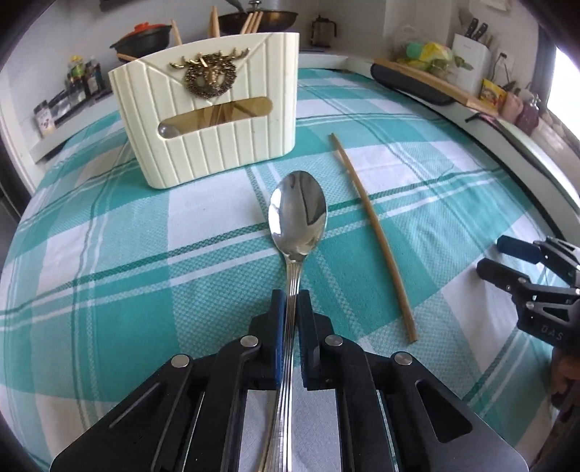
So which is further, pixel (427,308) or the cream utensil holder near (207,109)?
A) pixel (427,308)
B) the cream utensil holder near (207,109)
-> B)
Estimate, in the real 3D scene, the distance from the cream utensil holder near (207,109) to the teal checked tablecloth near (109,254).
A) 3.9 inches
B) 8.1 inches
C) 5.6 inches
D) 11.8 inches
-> C)
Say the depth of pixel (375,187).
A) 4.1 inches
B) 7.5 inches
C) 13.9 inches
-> B)
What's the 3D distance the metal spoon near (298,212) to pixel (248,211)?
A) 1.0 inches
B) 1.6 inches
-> B)
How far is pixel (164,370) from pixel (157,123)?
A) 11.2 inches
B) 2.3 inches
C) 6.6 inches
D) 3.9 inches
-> C)
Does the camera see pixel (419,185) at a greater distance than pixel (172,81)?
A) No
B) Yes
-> B)
